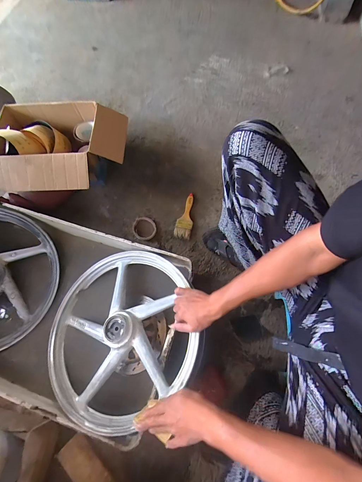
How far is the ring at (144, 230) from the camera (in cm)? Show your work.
Opposite edges: (132, 229), (157, 229)
True size across the view ≈ 8.8 cm
Size in pixels = 157 - 132 = 25 px
Focal length ≈ 240 px
Depth = focal length × true size / size in pixels = 240 × 8.8 / 25 = 84.5 cm
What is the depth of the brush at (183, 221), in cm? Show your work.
Opposite edges: (191, 193), (180, 238)
True size across the view ≈ 16.8 cm
Size in pixels = √((191 - 180)² + (238 - 193)²) = 46 px
Depth = focal length × true size / size in pixels = 240 × 16.8 / 46 = 87.7 cm
